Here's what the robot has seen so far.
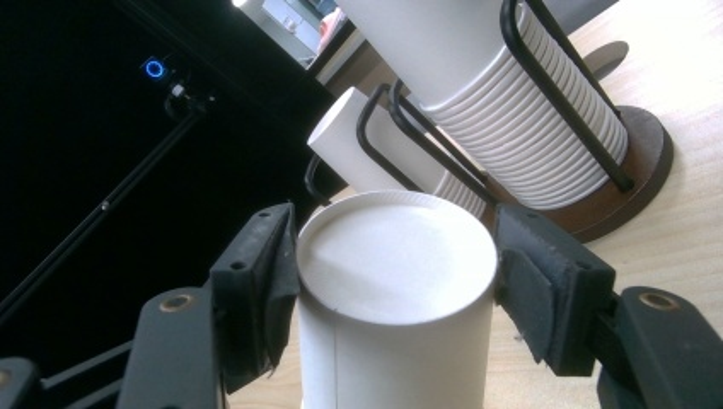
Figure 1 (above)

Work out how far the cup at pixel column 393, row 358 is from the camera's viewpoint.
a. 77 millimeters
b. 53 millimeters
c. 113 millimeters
a

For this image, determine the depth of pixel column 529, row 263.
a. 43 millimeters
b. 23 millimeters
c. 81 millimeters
c

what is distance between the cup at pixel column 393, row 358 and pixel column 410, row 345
5 millimeters

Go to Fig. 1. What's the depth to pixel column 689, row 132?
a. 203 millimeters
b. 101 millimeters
a

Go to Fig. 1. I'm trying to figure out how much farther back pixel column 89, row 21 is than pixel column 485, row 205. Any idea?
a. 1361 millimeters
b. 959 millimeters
b

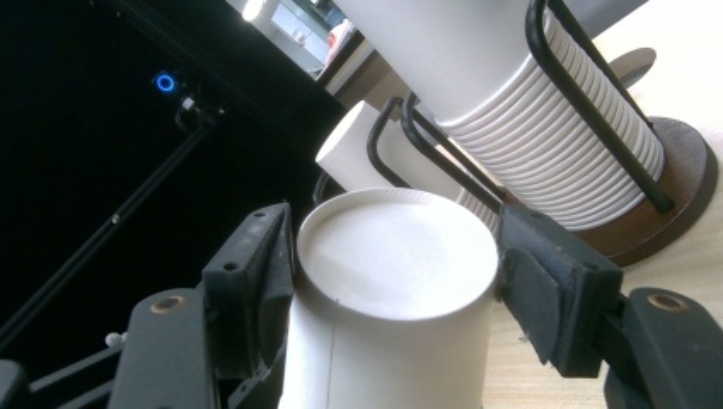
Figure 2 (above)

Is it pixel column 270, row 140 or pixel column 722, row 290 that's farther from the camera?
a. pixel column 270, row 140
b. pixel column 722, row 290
a

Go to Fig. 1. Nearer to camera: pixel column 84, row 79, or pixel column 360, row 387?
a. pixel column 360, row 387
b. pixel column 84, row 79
a

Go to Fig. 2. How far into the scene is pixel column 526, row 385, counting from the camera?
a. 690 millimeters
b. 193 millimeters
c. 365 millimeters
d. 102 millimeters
b

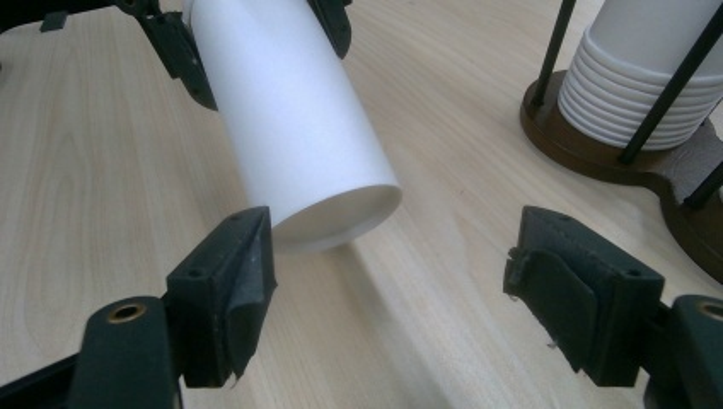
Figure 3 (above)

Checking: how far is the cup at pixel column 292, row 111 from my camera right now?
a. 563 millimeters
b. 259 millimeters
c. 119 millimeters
c

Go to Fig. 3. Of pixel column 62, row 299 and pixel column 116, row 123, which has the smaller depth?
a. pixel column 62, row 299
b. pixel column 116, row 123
a

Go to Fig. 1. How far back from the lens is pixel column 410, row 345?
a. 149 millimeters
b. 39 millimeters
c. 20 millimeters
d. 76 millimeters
d

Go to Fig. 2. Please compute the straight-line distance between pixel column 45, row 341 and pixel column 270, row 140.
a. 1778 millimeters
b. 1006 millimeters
b

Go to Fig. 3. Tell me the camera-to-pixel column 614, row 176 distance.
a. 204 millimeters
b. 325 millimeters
a

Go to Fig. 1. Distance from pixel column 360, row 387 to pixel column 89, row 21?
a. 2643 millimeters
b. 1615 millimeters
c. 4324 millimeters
b

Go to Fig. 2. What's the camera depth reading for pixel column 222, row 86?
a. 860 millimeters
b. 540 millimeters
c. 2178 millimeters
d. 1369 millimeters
d

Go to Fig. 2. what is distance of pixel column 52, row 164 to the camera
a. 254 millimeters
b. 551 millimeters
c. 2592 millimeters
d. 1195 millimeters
d

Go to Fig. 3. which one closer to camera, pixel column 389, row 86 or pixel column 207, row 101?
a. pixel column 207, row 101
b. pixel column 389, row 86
a

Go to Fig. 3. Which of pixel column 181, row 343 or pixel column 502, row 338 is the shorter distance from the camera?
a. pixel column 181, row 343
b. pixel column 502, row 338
a

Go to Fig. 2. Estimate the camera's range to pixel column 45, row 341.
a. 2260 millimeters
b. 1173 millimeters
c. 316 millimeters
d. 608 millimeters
b

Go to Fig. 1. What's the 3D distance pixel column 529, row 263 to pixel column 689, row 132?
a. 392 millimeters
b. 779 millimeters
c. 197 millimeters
c

